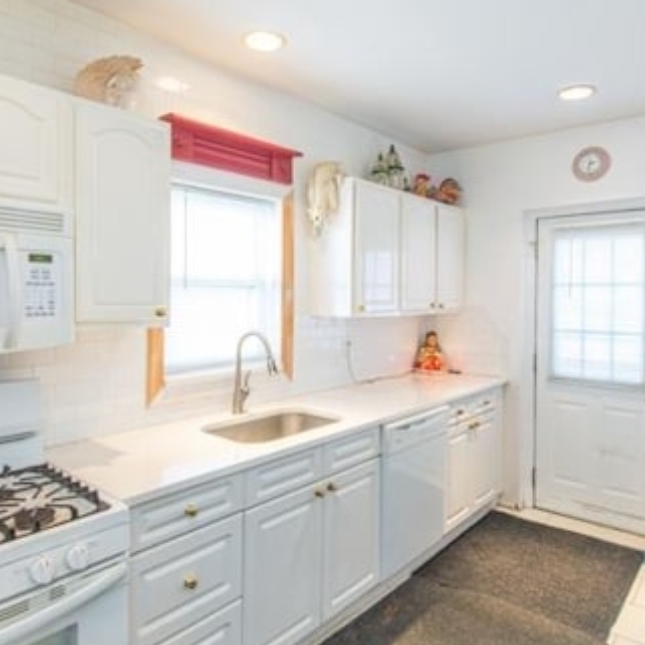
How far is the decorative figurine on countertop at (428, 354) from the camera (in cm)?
401.2
